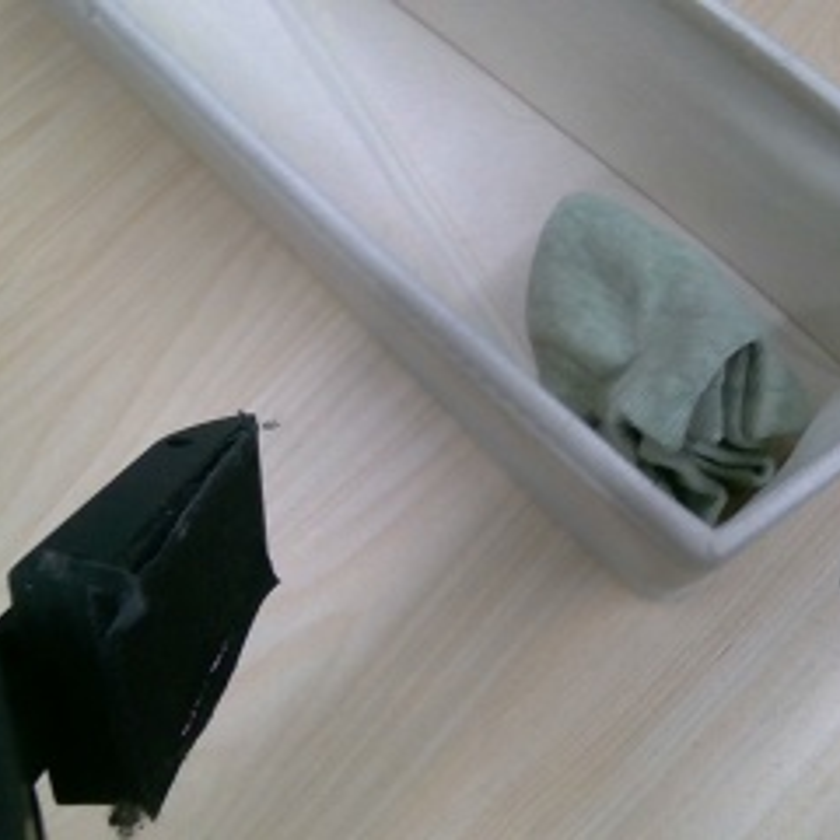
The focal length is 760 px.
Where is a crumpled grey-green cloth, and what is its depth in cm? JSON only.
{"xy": [663, 355], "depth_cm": 17.2}
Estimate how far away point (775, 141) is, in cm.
19.4
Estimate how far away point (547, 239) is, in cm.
21.0
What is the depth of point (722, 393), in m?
0.172
